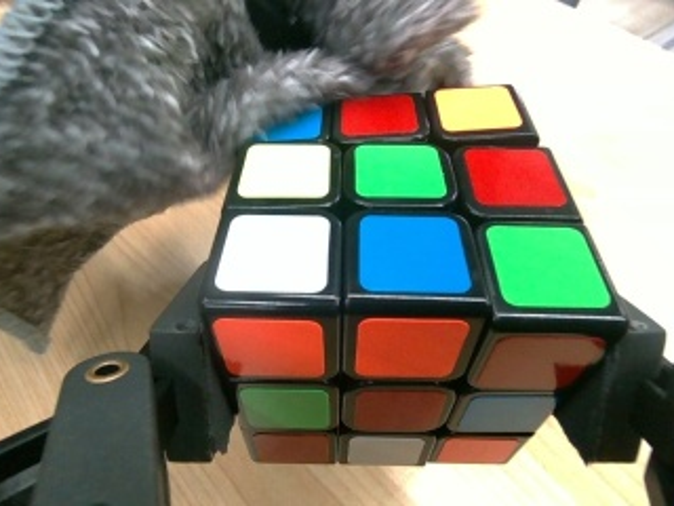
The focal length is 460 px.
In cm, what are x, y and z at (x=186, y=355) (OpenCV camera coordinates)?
(-2.3, 1.6, 7.0)

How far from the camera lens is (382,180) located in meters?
0.083

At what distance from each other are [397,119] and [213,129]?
0.044 m

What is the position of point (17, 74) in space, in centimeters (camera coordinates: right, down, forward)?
(-5.9, -3.3, 8.6)

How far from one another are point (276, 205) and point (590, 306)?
52 mm

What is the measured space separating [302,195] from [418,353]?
0.033 meters

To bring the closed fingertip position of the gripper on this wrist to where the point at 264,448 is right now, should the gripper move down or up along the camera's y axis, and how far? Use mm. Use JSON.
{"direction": "down", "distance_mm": 34}

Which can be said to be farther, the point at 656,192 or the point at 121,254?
the point at 656,192

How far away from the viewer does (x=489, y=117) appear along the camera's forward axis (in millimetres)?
94

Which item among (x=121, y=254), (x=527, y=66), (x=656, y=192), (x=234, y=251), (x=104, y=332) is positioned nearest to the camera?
(x=234, y=251)

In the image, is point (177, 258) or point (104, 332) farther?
point (177, 258)

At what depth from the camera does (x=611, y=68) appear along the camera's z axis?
0.359m

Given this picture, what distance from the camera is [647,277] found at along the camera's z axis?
21.7 centimetres

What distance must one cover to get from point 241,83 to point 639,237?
0.727 ft

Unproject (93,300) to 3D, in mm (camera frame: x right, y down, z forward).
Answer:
(-94, 18, 178)

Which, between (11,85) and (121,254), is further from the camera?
(121,254)

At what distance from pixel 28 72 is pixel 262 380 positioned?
2.83 inches

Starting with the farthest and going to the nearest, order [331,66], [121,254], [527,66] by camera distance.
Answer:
[527,66] → [121,254] → [331,66]

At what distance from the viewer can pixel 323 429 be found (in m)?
0.090

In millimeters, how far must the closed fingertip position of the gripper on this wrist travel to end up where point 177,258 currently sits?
114

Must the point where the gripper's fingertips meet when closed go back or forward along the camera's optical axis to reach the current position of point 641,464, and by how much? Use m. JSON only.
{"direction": "forward", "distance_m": 0.046}

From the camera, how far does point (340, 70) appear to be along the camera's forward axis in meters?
0.114

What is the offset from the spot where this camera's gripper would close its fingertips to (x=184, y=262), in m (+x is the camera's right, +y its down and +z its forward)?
(-0.075, -0.002, 0.081)

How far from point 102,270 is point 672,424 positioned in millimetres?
190

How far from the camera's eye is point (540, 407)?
0.085 meters

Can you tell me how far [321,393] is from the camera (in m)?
0.081

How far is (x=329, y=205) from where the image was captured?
0.259ft
